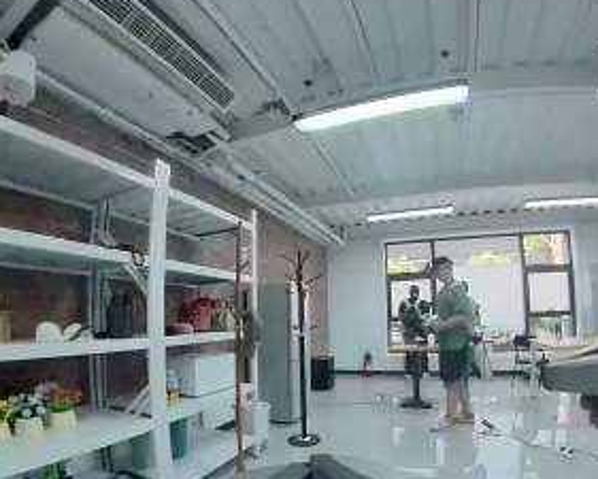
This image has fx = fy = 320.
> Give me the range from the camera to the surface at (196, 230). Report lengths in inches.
105.2 inches
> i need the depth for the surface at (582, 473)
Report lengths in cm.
130.1 centimetres
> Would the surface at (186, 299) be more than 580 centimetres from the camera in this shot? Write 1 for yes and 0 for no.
0
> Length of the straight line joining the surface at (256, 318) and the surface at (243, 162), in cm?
234.5 centimetres
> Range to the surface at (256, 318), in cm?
182.3 centimetres
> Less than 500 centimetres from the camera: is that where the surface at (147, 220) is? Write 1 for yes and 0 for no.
1
